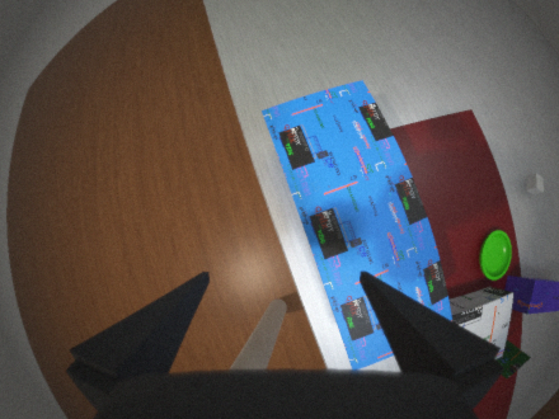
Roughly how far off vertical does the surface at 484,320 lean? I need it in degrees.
About 90 degrees.
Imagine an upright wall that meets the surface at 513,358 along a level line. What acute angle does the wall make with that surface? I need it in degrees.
About 11 degrees.
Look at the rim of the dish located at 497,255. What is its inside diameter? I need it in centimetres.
About 5cm.
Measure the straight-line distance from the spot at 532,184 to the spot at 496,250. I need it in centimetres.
About 12cm.
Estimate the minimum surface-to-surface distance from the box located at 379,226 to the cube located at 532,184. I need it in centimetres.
About 24cm.
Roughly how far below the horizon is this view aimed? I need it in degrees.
About 80 degrees.
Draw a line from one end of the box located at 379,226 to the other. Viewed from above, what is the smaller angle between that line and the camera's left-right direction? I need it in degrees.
About 71 degrees.
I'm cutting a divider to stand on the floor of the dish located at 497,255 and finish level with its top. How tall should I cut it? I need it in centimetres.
About 1cm.
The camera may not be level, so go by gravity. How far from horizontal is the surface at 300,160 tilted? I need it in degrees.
About 0 degrees.
